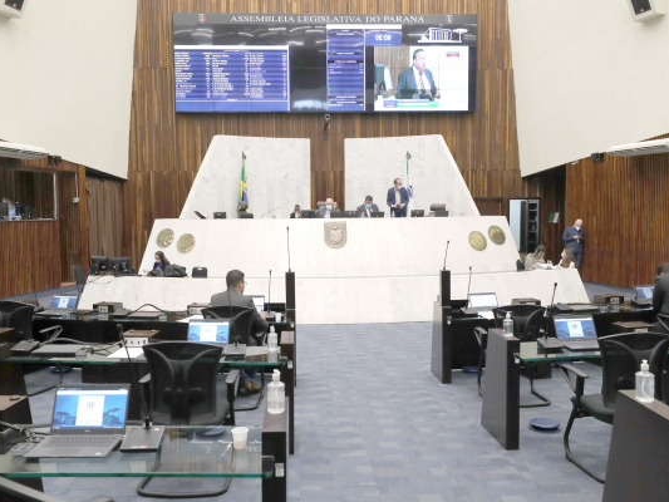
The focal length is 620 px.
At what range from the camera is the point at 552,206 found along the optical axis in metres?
17.7

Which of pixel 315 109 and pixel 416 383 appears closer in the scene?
pixel 416 383

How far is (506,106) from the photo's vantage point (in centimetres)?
1743

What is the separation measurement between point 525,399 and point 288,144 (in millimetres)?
11245

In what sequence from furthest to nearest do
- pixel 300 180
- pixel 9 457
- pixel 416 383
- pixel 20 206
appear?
pixel 300 180 → pixel 20 206 → pixel 416 383 → pixel 9 457

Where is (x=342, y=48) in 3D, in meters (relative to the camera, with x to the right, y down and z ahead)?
(0.20, -5.37, 16.36)

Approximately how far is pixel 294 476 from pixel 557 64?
550 inches

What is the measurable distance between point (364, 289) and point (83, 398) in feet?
24.6

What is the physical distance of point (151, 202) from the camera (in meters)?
17.1

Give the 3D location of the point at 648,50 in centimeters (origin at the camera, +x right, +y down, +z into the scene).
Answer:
(618, -394, 1220)

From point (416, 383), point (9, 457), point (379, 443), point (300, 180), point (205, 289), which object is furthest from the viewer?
point (300, 180)

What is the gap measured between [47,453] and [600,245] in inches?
540

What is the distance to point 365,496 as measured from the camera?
3.82m

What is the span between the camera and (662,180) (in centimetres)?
1234

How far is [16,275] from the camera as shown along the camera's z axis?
503 inches

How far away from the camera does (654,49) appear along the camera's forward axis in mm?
12024

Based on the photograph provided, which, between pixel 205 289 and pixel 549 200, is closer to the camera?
pixel 205 289

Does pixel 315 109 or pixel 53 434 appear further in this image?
pixel 315 109

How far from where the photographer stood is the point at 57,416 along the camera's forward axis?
302cm

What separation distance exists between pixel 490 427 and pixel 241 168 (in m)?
11.6

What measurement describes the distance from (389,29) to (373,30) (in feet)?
1.42

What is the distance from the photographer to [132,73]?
1666cm

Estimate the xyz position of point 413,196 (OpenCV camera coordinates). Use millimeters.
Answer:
(2002, -1383, 15659)
